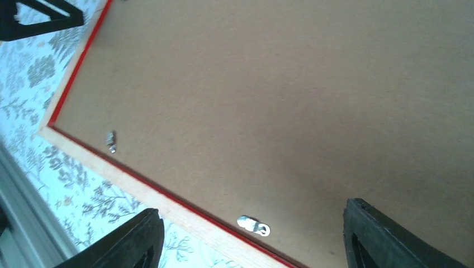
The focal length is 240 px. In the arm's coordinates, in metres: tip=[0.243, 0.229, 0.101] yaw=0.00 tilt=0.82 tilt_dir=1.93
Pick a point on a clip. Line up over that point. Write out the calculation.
Clip: at (254, 226)
Going straight down, the gripper lands at: (287, 217)
Offset right in the picture ≈ -0.025 m
Offset up in the picture ≈ -0.007 m
Picture right, in the arm's axes = (cos(yaw), sin(yaw)) = (cos(0.00), sin(0.00)) = (1.000, 0.000)
Picture up, in the arm's axes = (-sin(yaw), cos(yaw)) = (0.000, 1.000)
Move = offset right × picture right + offset up × picture up = -0.025 × (1.000, 0.000) + (-0.007) × (0.000, 1.000) = (-0.025, -0.007) m
Goal = tip + move = (0.243, 0.229) + (-0.025, -0.007) = (0.218, 0.222) m
Distance to move = √((-0.025)² + (-0.007)²) = 0.026 m
Lined up before moving (within 0.02 m)? 0.026 ≥ 0.02, so no
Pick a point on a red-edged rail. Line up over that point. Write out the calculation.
Red-edged rail: at (168, 201)
Going straight down, the gripper lands at: (287, 217)
Offset right in the picture ≈ -0.101 m
Offset up in the picture ≈ 0.013 m
Picture right, in the arm's axes = (cos(yaw), sin(yaw)) = (cos(0.00), sin(0.00)) = (1.000, 0.000)
Picture up, in the arm's axes = (-sin(yaw), cos(yaw)) = (0.000, 1.000)
Move = offset right × picture right + offset up × picture up = -0.101 × (1.000, 0.000) + 0.013 × (0.000, 1.000) = (-0.101, 0.013) m
Goal = tip + move = (0.243, 0.229) + (-0.101, 0.013) = (0.142, 0.242) m
Distance to move = √((-0.101)² + 0.013²) = 0.102 m
Lined up before moving (within 0.02 m)? 0.102 ≥ 0.02, so no
